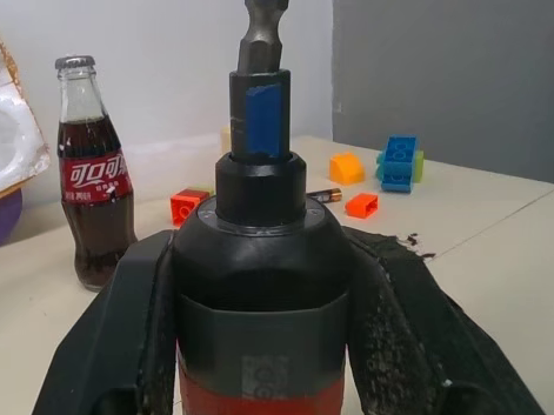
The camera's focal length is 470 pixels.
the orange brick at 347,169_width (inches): 1.6
